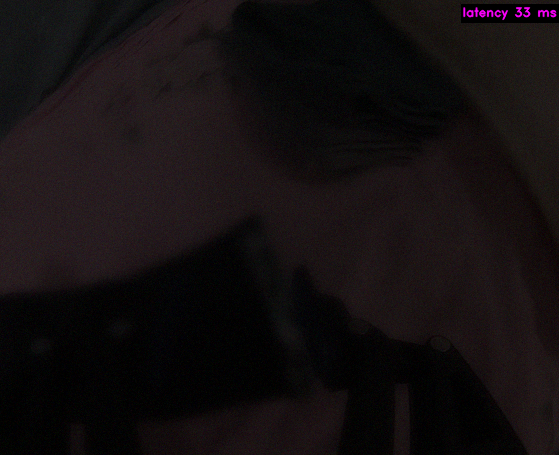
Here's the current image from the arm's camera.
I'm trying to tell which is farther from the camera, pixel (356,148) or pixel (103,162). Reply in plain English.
Seen from the camera, of pixel (356,148) and pixel (103,162) the further one is pixel (103,162).
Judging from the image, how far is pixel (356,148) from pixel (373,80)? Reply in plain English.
The Euclidean distance from pixel (356,148) to pixel (373,80) measures 5.6 centimeters.
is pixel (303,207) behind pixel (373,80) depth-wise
yep
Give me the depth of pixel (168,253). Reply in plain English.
Pixel (168,253) lies at roughly 25.3 centimeters from the camera.
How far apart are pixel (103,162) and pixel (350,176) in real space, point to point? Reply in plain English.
As the crow flies, pixel (103,162) to pixel (350,176) is 32.4 centimeters.
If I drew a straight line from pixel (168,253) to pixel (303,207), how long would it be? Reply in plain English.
From pixel (168,253) to pixel (303,207) it is 13.1 centimeters.
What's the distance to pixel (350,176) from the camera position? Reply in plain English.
Seen from the camera, pixel (350,176) lies at a depth of 23.2 centimeters.
